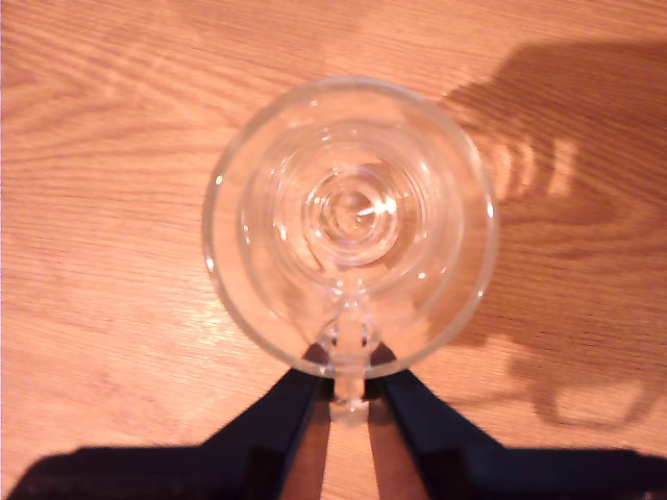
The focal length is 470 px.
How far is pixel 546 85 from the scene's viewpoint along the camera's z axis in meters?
0.22

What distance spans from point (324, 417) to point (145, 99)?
0.19 meters

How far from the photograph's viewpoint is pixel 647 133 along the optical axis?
213 mm

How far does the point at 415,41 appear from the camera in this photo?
0.720 feet

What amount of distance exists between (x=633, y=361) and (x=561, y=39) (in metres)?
0.15

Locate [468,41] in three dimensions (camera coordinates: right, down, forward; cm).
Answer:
(5.9, -9.6, 21.8)

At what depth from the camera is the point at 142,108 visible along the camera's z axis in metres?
0.23

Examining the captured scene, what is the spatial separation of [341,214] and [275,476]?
0.497 ft

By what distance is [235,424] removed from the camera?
86 mm

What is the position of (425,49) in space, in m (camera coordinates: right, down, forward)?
(0.040, -0.093, 0.219)

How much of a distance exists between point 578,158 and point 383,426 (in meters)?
0.17

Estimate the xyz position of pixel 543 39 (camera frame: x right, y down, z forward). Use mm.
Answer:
(92, -95, 215)

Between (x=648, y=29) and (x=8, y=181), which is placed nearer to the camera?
(x=648, y=29)

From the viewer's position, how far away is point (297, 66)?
22.4 centimetres

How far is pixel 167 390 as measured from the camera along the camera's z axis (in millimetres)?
233

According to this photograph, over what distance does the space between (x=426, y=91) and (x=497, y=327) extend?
0.376ft

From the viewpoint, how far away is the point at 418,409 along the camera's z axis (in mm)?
90

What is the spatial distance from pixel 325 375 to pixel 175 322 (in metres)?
0.15

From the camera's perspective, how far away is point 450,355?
223mm

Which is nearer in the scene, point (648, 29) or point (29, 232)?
point (648, 29)
